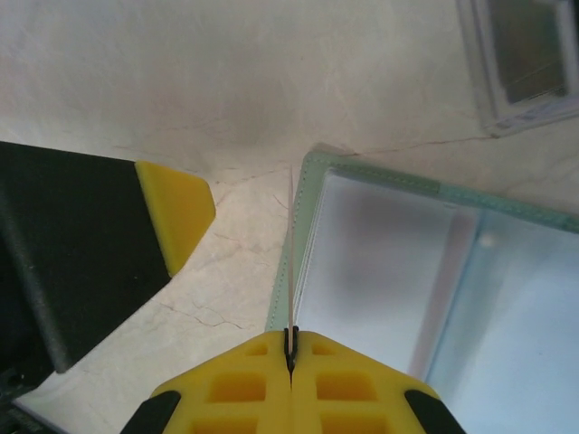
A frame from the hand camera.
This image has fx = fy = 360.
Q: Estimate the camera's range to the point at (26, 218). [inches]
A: 3.3 inches
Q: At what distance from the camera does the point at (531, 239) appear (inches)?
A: 5.1 inches
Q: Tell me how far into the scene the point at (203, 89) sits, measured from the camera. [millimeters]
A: 186 millimeters
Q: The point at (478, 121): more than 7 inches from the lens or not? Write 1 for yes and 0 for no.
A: 0
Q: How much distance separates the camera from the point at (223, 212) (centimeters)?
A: 19.3 centimeters
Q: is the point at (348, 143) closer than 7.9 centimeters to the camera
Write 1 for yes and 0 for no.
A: 0
